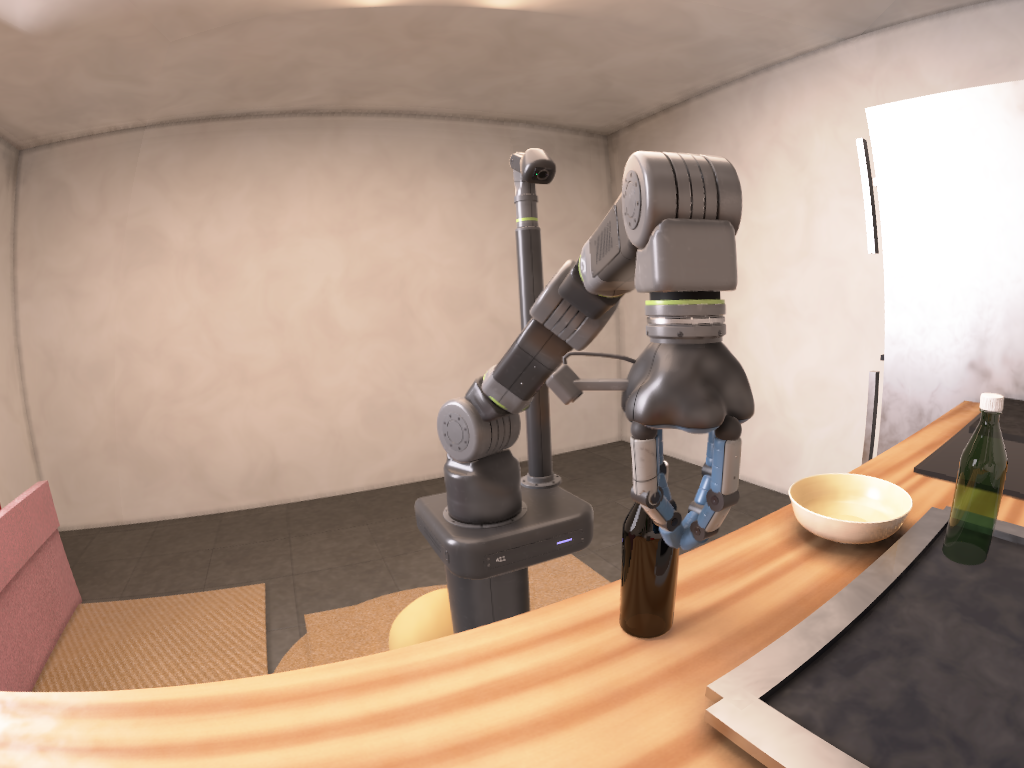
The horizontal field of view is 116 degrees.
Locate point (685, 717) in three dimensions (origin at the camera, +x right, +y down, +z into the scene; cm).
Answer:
(14.1, 27.2, 33.3)

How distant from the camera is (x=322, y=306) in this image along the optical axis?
319.6 cm

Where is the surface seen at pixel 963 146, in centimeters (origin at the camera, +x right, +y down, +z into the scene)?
(147.9, -77.8, 105.4)

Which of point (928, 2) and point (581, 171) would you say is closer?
point (928, 2)

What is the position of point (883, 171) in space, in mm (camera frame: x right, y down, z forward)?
(1336, -764, 1364)

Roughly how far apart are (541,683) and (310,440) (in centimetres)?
318.9

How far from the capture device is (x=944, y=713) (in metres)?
0.232

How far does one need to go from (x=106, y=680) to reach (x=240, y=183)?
2.935 metres

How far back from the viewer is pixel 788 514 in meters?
0.682

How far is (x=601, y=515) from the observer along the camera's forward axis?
2.857 meters

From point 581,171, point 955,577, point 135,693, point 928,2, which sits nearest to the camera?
point 135,693

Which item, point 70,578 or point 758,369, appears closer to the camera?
point 70,578

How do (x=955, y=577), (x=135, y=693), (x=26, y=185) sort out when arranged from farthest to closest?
(x=26, y=185) > (x=955, y=577) > (x=135, y=693)

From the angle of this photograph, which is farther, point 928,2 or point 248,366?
point 248,366

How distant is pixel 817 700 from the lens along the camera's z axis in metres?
0.299

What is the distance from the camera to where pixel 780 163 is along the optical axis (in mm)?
2545

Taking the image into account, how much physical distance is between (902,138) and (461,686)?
79.12 inches

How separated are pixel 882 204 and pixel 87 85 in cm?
379.2

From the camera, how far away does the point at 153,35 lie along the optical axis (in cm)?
154.8

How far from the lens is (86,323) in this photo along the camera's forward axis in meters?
2.477

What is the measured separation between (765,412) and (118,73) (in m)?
4.304

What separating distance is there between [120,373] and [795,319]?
425.9cm

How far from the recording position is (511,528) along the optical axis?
865 mm
